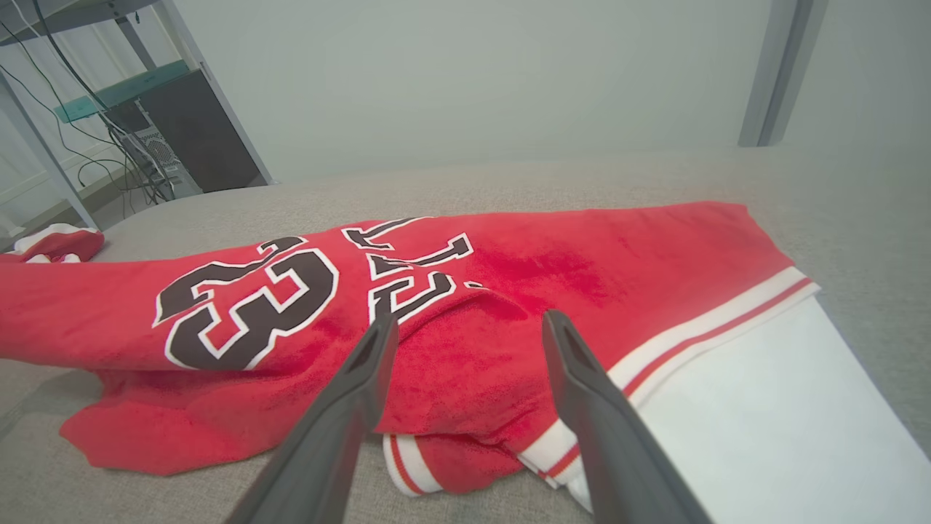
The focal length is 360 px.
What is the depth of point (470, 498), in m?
0.140
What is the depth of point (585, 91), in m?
0.547
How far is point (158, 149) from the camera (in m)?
1.217
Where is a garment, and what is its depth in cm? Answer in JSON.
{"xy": [214, 333], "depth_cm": 15.6}
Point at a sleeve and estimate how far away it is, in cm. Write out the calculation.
Position in the image: (438, 463)
Edge pixels: (387, 465), (522, 466)
Size in pixels = √((522 − 387)² + (466 − 465)²) = 135 px
Actual size ≈ 5.2 cm
Depth = focal length × actual size ÷ size in pixels = 360 × 5.2 ÷ 135 = 13.9 cm
